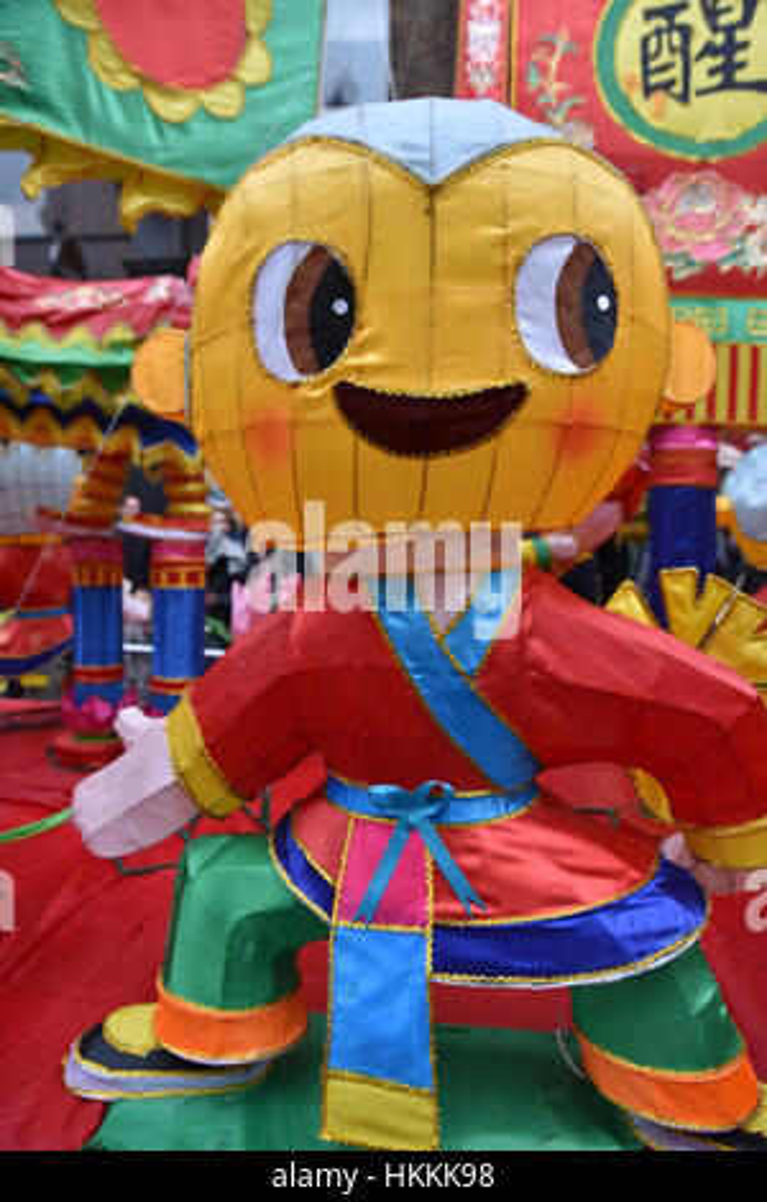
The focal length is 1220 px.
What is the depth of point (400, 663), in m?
1.911
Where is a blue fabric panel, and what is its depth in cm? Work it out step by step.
Pixel: (382, 1006)
Opposite edges: (371, 929), (389, 1080)
Apparent span = √((389 - 371)² + (1080 - 929)²) = 152 px
Physical span ≈ 23.0 cm
Distance = focal length · physical span / apparent span = 1220 · 23.0 / 152 = 184.6 cm
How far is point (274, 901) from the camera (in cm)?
205.9
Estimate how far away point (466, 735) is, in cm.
191.6
